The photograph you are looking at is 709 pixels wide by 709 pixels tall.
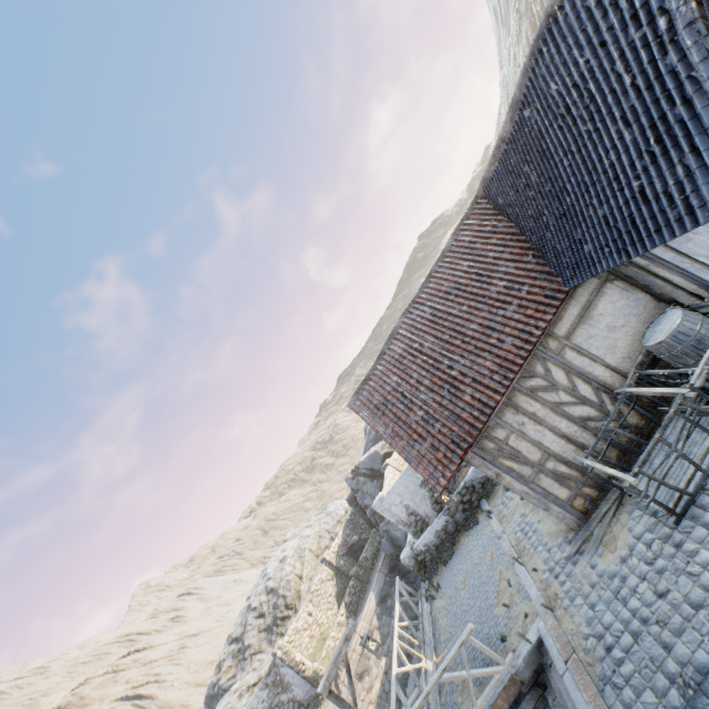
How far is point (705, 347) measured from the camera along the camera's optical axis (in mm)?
6492

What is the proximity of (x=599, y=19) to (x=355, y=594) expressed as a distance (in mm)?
26492

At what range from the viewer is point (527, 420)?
791 cm

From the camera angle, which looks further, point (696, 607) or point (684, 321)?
point (684, 321)

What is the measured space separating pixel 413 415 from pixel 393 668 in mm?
6832

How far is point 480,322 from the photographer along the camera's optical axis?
29.6 ft

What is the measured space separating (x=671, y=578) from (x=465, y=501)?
8647mm

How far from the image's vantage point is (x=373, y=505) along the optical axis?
1515 cm

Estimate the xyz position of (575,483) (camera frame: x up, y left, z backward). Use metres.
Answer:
(-2.81, -4.81, -7.71)

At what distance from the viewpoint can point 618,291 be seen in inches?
305

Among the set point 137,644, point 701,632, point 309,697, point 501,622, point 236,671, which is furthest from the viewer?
point 137,644

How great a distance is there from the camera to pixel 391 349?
1105cm

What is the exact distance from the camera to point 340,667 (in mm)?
18062

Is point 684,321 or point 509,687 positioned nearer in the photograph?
point 684,321

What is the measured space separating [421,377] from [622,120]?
6492 mm

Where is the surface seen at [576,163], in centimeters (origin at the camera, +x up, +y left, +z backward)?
(330, -383, -612)

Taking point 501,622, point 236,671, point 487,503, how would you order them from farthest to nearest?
point 236,671 > point 487,503 > point 501,622

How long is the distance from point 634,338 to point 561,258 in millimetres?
2333

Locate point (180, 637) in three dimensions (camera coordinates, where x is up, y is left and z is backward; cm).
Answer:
(-4564, 2813, -5716)

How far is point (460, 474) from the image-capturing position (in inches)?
417

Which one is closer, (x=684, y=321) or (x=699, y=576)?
(x=699, y=576)

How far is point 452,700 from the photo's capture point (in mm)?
8500

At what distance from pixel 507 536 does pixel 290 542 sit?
97.4ft
